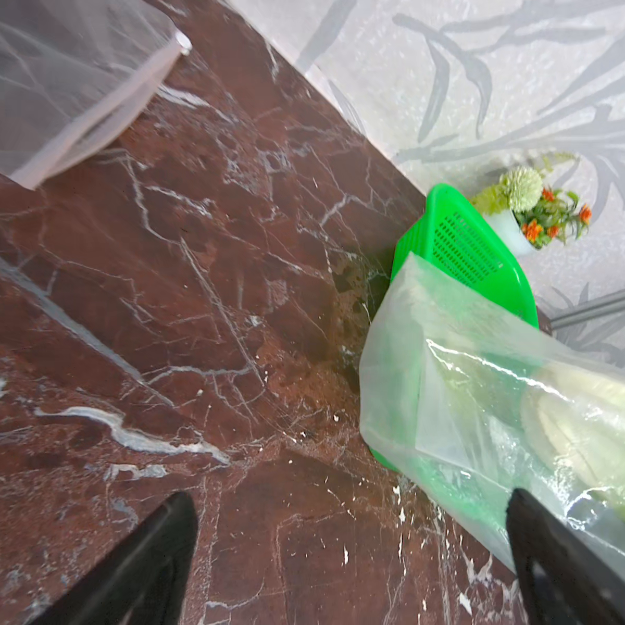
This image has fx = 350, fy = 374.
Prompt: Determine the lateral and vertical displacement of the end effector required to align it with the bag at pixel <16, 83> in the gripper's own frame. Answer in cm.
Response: Left 23 centimeters, up 11 centimeters

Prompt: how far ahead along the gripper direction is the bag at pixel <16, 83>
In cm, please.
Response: 22 centimeters

